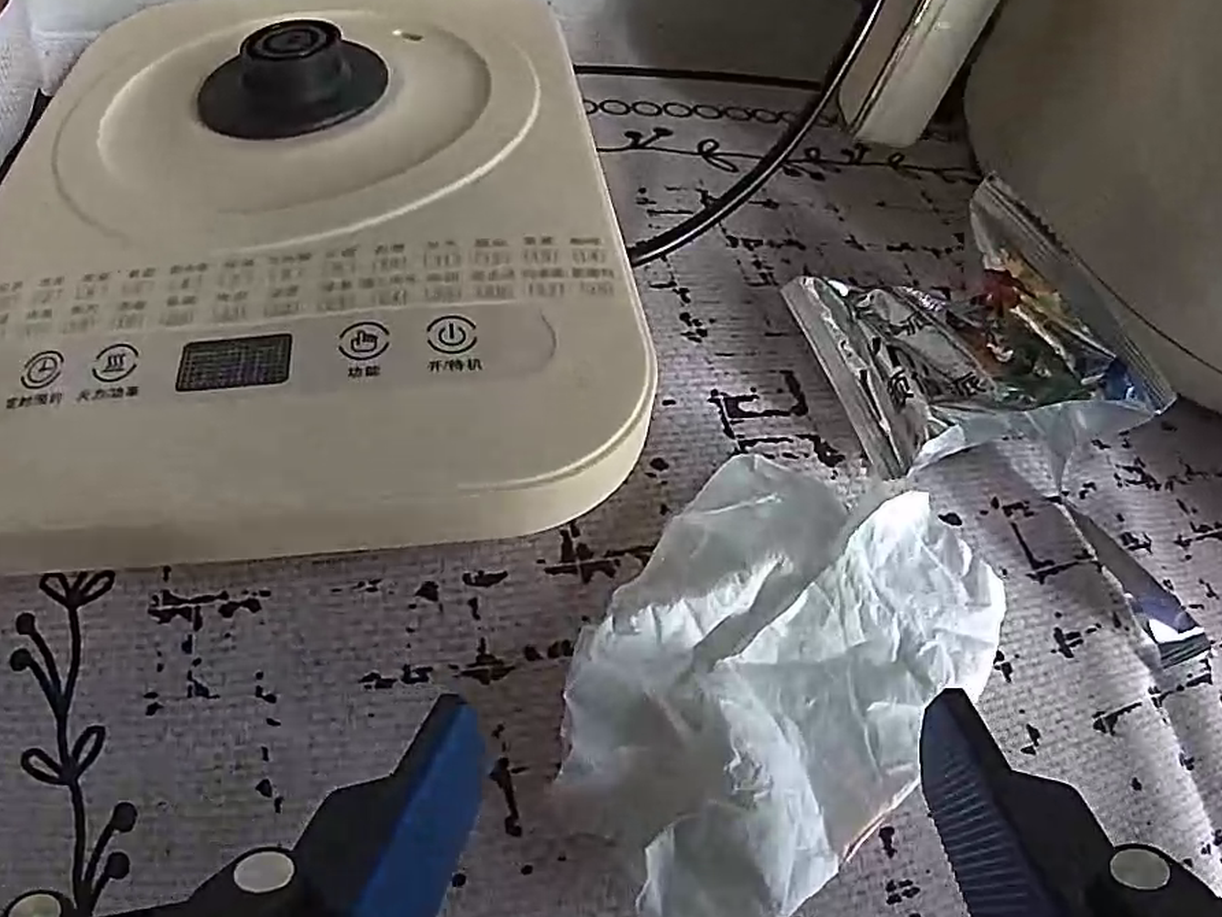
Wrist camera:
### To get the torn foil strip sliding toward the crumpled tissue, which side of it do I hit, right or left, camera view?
Right

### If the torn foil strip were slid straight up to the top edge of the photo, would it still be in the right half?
Yes

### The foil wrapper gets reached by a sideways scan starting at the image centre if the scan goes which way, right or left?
Right

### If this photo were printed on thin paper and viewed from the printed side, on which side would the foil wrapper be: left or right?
Right

